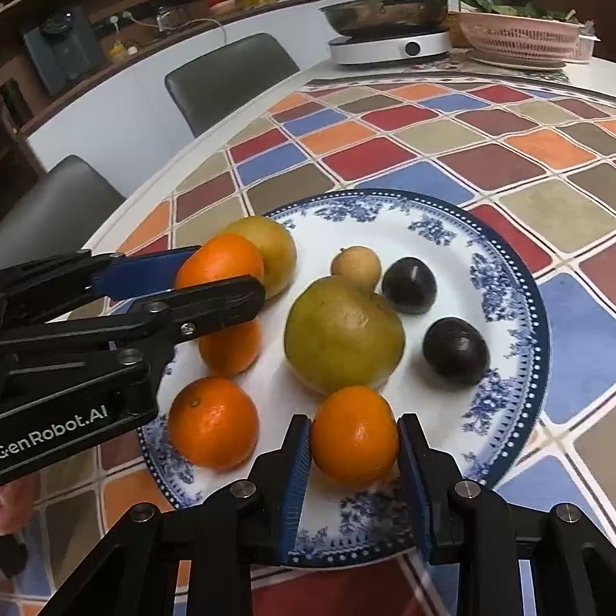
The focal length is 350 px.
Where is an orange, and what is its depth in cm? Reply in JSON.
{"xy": [354, 435], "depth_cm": 10.4}
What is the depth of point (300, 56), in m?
1.233
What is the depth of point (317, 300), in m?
0.126
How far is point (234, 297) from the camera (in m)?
0.118
